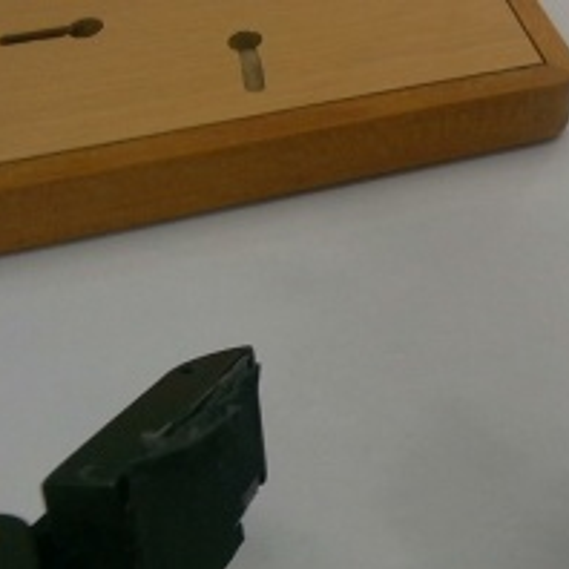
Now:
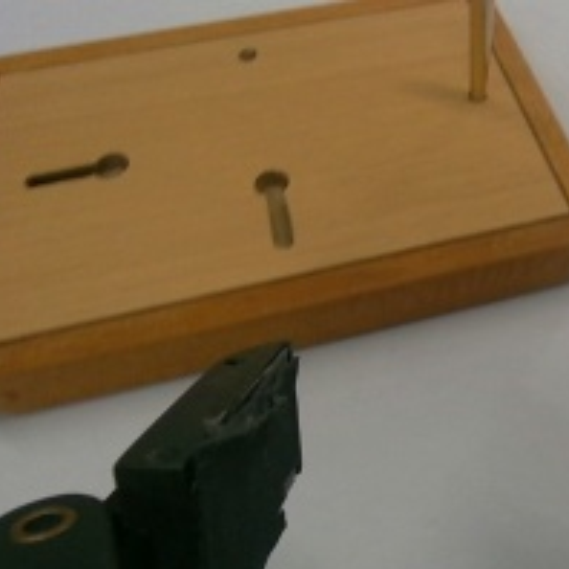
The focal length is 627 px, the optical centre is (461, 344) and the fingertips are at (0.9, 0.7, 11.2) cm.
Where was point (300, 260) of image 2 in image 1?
[270, 101]
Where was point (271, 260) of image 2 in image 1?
[242, 101]
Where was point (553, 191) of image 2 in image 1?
[524, 45]
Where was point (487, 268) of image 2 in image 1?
[457, 111]
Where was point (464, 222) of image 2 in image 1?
[435, 70]
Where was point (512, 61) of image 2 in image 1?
out of view
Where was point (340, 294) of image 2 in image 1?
[310, 130]
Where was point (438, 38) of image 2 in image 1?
out of view
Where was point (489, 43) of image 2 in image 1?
out of view
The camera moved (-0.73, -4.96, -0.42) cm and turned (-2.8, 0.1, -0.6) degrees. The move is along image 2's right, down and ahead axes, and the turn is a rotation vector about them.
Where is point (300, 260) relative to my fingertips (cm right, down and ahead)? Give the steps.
Same point in image 1: (270, 101)
Lens distortion: small
Without the rotation = (270, 101) rotated by (2.8, -0.1, 0.6) degrees = (268, 63)
Disparity in y = 63 - 260 = -197 px
Pixels from centre = 63 - 344 = -281 px
Depth = (focal length * move down - pixels from centre * move ahead) / disparity = (627 * (-4.96) - (-281) * (-0.42)) / (-197) = (-3109.92 - 118.02) / (-197) = -3227.94 / (-197) = 16.4 cm
Right of the camera = (x - centre x) * depth / focal length = (300 - 461) * 16.4 / 627 = -4.2 cm
Down from the camera = (y - centre y) * depth / focal length = (260 - 344) * 16.4 / 627 = -2.2 cm
From the fingertips = (right, down, depth) - fingertips = (-4.2, -2.2, 16.4) - (0.9, 0.7, 11.2) = (-5.1, -2.9, 5.2) cm
Between the fingers? no
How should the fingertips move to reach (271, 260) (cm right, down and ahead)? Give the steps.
Same point in image 1: (242, 101)
Lens distortion: small
Without the rotation = (242, 101) rotated by (2.8, -0.1, 0.6) degrees = (239, 63)
Disparity in y = 63 - 260 = -197 px
Pixels from centre = 63 - 344 = -281 px
Depth = (focal length * move down - pixels from centre * move ahead) / disparity = (627 * (-4.96) - (-281) * (-0.42)) / (-197) = (-3109.92 - 118.02) / (-197) = -3227.94 / (-197) = 16.4 cm
Right of the camera = (x - centre x) * depth / focal length = (271 - 461) * 16.4 / 627 = -5.0 cm
Down from the camera = (y - centre y) * depth / focal length = (260 - 344) * 16.4 / 627 = -2.2 cm
From the fingertips = (right, down, depth) - fingertips = (-5.0, -2.2, 16.4) - (0.9, 0.7, 11.2) = (-5.9, -2.9, 5.2) cm
Between the fingers? no
